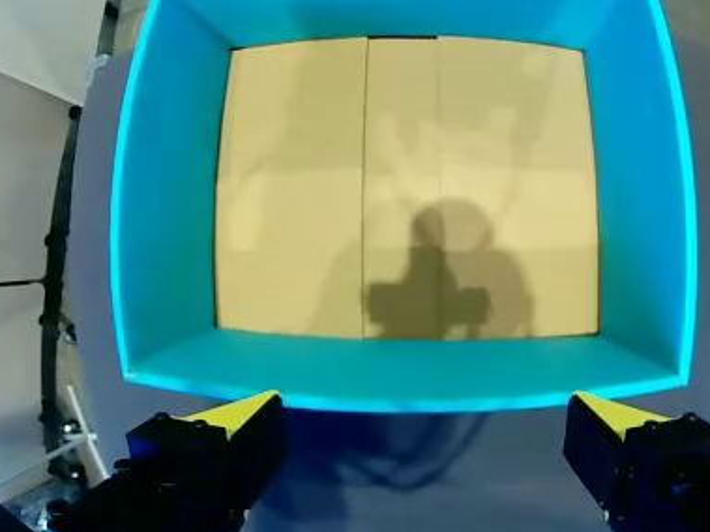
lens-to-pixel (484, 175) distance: 32 cm
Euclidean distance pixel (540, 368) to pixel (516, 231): 13 cm
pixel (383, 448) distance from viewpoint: 35 cm
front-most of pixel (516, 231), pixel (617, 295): Pixel (617, 295)
